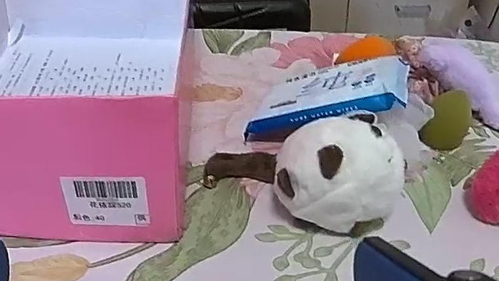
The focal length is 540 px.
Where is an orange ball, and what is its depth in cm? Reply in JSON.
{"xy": [367, 49], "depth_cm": 43.4}
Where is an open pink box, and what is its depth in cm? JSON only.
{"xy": [40, 153], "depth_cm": 29.5}
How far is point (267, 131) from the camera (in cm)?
40.5
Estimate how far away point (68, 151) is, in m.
0.29
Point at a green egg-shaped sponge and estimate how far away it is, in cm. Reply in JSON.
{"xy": [445, 118], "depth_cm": 39.0}
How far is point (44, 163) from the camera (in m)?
0.30
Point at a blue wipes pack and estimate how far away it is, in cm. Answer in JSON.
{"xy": [335, 96], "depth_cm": 38.0}
